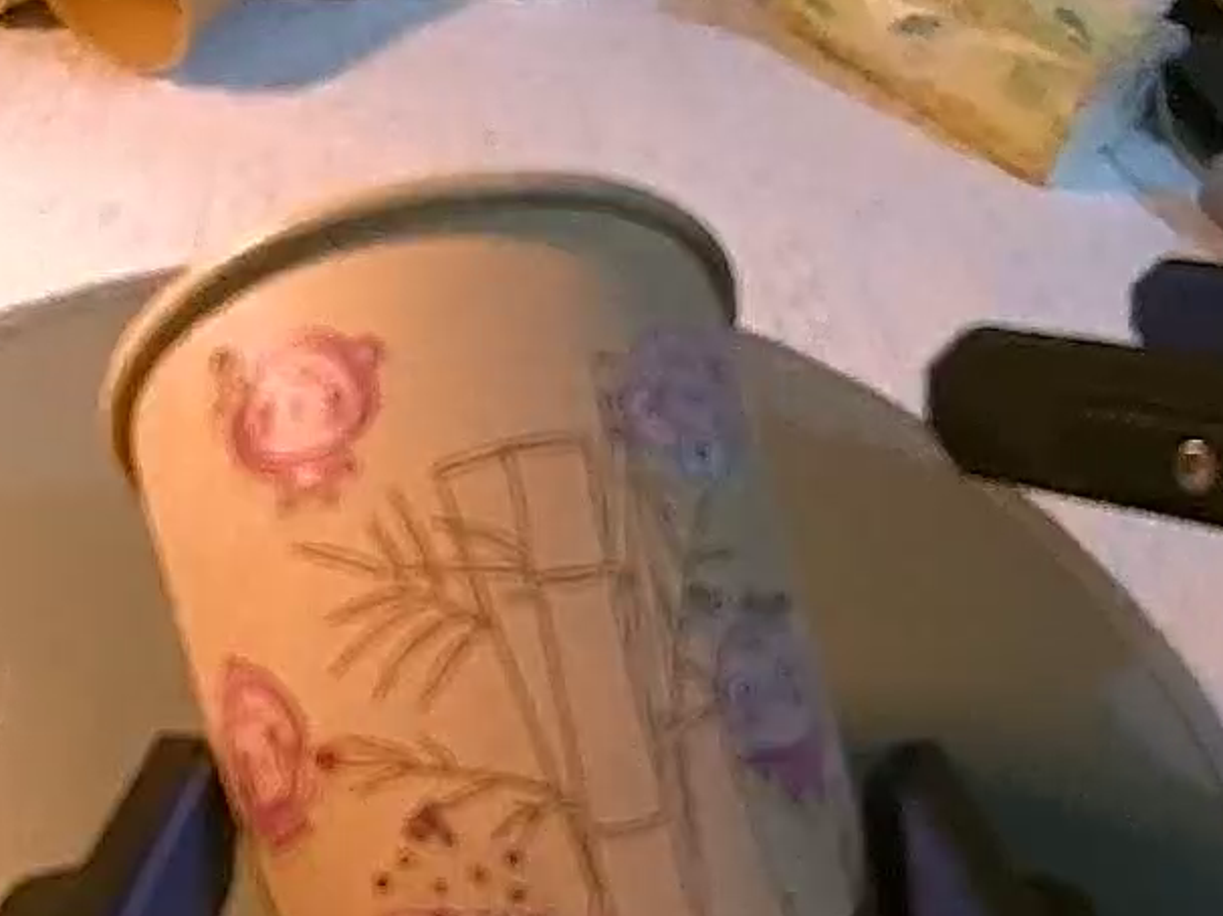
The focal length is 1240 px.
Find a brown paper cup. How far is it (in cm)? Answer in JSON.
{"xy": [440, 450], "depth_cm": 9.7}
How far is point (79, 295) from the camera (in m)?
0.256
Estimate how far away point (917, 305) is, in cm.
31.5
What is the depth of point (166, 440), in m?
0.107
